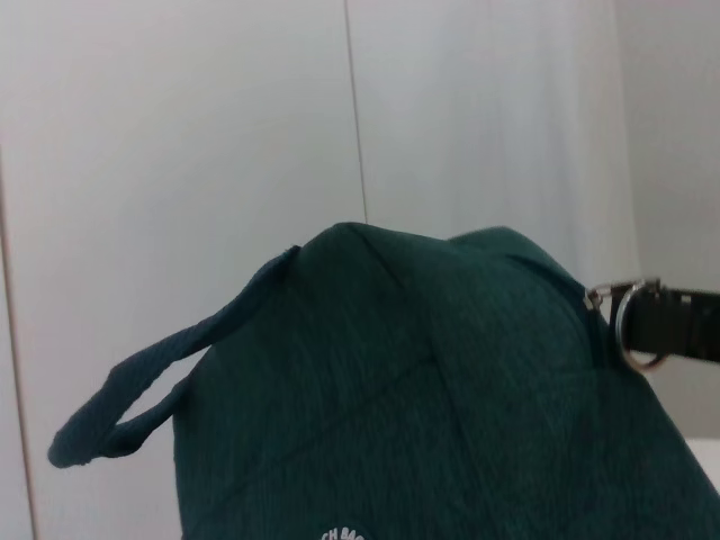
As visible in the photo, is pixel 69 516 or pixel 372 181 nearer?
pixel 69 516

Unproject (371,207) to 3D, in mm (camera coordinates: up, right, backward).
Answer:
(69, 20, -713)

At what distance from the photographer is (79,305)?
43.4 cm

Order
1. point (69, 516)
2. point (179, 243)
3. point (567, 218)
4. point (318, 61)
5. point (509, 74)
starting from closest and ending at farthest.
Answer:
point (69, 516) < point (179, 243) < point (318, 61) < point (509, 74) < point (567, 218)

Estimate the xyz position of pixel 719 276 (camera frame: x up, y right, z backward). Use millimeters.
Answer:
(-6, 817, -1543)

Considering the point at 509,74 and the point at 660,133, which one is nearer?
the point at 509,74

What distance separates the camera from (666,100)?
158.7cm

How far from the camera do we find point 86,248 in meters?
0.442

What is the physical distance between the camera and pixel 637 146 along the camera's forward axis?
1625mm

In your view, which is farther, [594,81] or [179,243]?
[594,81]

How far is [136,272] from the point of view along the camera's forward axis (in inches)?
18.56

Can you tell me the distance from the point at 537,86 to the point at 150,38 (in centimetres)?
79.0

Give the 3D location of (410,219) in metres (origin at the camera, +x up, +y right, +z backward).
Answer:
(0.061, 0.065, -0.775)

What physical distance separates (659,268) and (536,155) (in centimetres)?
68.0

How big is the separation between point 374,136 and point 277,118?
0.153 metres

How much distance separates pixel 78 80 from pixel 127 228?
10.0 centimetres

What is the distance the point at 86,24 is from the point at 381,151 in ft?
1.151

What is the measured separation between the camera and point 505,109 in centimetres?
101.9

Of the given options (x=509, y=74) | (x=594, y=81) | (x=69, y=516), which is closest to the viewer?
(x=69, y=516)

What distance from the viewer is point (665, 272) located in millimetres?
1604

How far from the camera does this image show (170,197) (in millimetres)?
500

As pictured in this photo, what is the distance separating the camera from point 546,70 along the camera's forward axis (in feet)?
3.843

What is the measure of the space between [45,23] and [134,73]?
6.7 cm
